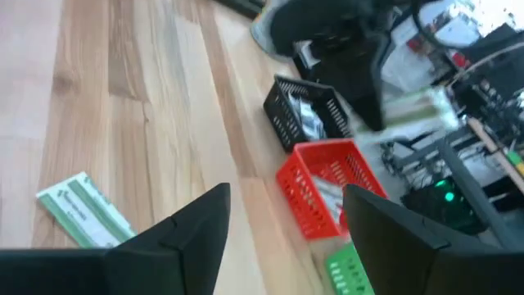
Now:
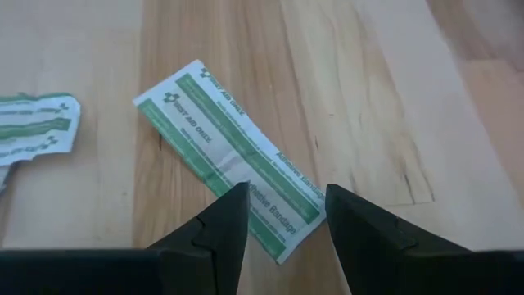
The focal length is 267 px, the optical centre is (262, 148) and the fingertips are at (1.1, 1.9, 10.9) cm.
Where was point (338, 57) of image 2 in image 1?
[175, 172]
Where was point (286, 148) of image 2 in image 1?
[138, 224]
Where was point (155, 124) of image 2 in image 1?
[50, 208]
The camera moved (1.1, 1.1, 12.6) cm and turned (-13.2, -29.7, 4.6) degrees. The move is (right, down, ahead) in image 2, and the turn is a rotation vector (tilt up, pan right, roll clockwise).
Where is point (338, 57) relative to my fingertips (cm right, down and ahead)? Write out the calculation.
In image 1: (175, 172)
Lens distortion: small
With the camera's turn undone = (175, 172) rotated by (13.2, 29.7, -4.6) degrees = (317, 110)
Disparity in y = 110 − 57 = 53 px
Pixels from centre = 110 − 148 = -38 px
Depth = (focal length × move down − pixels from centre × move ahead) / disparity = (267 × 1.1 − (-38) × 12.6) / 53 = (293.7 − (-478.8)) / 53 = 772.5 / 53 = 14.6 cm
Right of the camera = (x − centre x) × depth / focal length = (338 − 262) × 14.6 / 267 = 4.2 cm
Down from the camera = (y − centre y) × depth / focal length = (57 − 148) × 14.6 / 267 = -5.0 cm
From the fingertips = (right, down, depth) − fingertips = (4.2, -5.0, 14.6) − (1.1, 1.9, 10.9) = (3.1, -6.9, 3.7) cm
If I closed now, would that point be between the fingertips? no
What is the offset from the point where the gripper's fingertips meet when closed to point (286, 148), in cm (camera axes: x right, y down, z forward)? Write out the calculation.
In image 1: (138, 224)
Lens distortion: small, but the parallax is too slight for a reliable depth
Depth ≈ 11.8 cm
Right of the camera = (x − centre x) × depth / focal length = (286 − 262) × 11.8 / 267 = 1.1 cm
Down from the camera = (y − centre y) × depth / focal length = (148 − 148) × 11.8 / 267 = 0.0 cm
From the fingertips = (right, down, depth) − fingertips = (1.1, 0.0, 11.8) − (1.1, 1.9, 10.9) = (0.0, -1.9, 0.9) cm
If I closed now, would that point be between the fingertips? maybe
